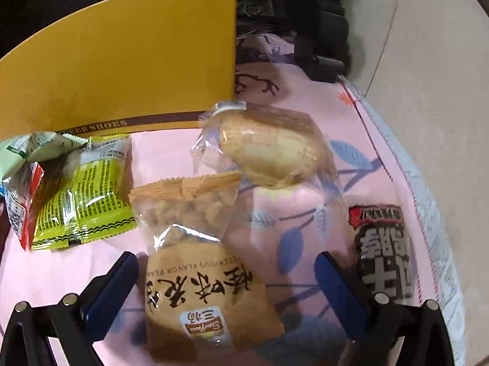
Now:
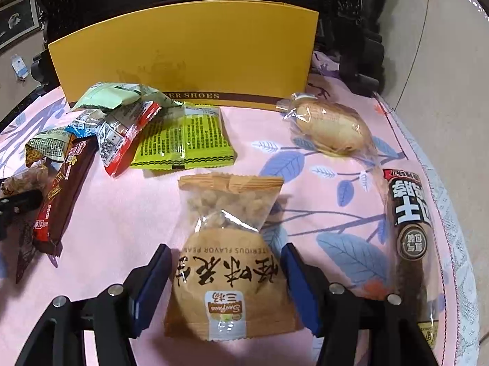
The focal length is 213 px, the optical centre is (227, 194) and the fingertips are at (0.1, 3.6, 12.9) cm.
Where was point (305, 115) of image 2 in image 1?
[229, 138]
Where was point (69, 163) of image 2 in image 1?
out of view
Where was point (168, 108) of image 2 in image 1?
[68, 154]
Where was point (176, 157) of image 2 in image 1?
[70, 230]
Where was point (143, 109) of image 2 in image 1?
[31, 173]
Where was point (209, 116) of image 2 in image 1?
[104, 162]
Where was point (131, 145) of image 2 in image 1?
[31, 217]
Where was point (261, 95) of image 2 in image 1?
[177, 111]
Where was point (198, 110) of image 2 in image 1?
[96, 153]
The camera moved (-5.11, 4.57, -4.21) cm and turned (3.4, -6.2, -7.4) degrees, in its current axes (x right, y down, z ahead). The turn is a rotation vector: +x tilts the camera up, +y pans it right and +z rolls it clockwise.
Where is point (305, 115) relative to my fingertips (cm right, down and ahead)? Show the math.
Match in image 1: (229, 138)
Lens distortion: too large to triangulate
Estimated depth ≈ 16.0 cm
Right of the camera ≈ 6.5 cm
Down from the camera ≈ -6.6 cm
From the fingertips = (right, down, depth) - fingertips = (6.5, -6.6, 16.0) - (0.1, 3.6, 12.9) = (6.4, -10.2, 3.1) cm
Is that point where the fingertips would close? no
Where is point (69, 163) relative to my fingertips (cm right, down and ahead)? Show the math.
Match in image 1: out of view, so can't triangulate
Estimated depth ≈ 15.4 cm
Right of the camera ≈ -14.5 cm
Down from the camera ≈ -2.9 cm
From the fingertips = (right, down, depth) - fingertips = (-14.5, -2.9, 15.4) - (0.1, 3.6, 12.9) = (-14.6, -6.5, 2.5) cm
Is that point where the fingertips would close? no
